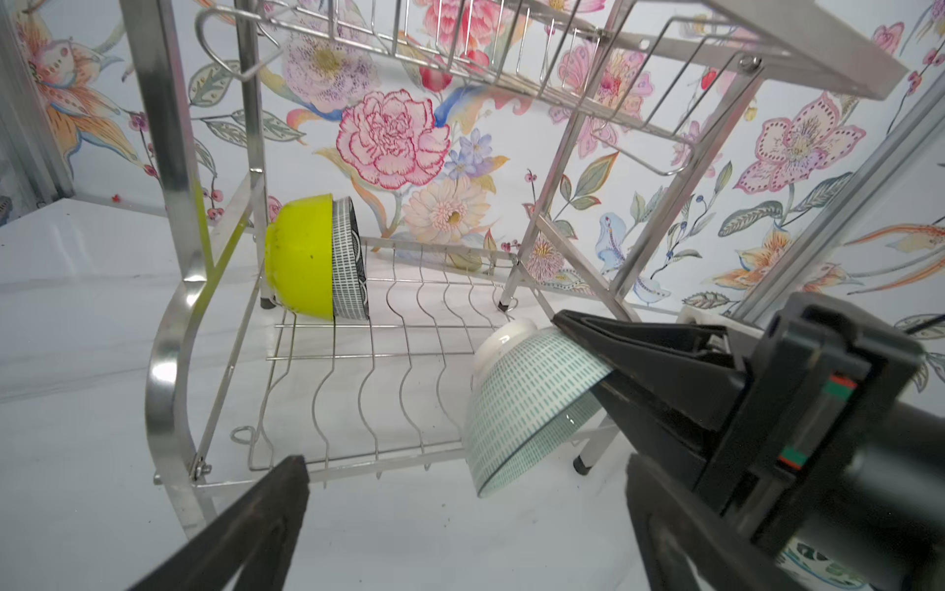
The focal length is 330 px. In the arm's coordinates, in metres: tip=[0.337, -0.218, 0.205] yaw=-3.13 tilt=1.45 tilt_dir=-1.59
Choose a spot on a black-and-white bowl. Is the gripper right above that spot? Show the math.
Black-and-white bowl: at (350, 261)
Where the gripper would land: below the image
Error right in the image ≈ -0.080 m
Error up in the image ≈ 0.189 m
Image right, in the arm's axes = (cos(yaw), sin(yaw)) = (cos(-3.13), sin(-3.13)) = (-1.000, -0.012)
Image up, in the arm's axes = (-sin(yaw), cos(yaw)) = (0.012, -1.000)
Move = error right × image right + error up × image up = -0.080 × (-1.000, -0.012) + 0.189 × (0.012, -1.000) = (0.082, -0.188) m
Goal = tip + move = (0.337, -0.218) + (0.082, -0.188) = (0.419, -0.406) m
Length of the move = √(0.082² + (-0.188)²) = 0.205 m
Lined up (within 0.02 m)? 0.205 ≥ 0.02, so no
